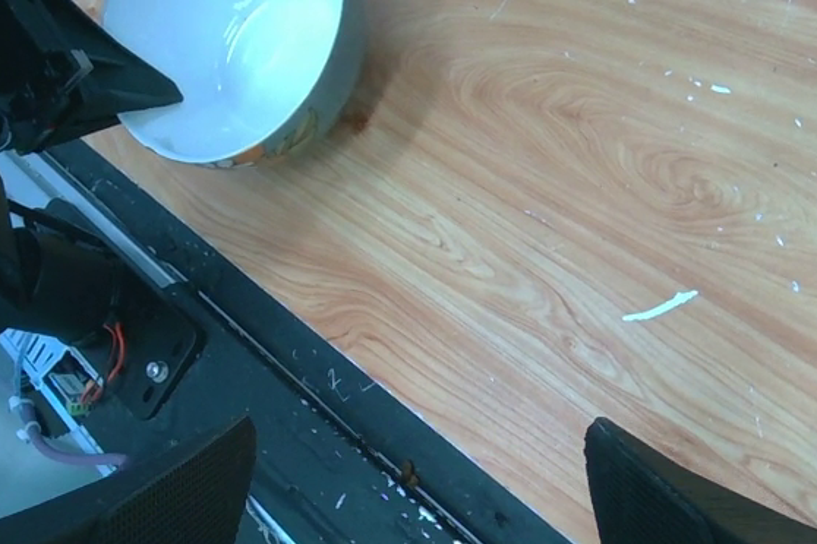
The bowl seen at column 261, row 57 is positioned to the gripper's left.
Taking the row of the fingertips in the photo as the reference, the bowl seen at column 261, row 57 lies above it.
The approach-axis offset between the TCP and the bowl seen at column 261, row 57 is 31.1 centimeters.
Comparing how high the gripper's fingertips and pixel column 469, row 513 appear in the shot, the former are higher.
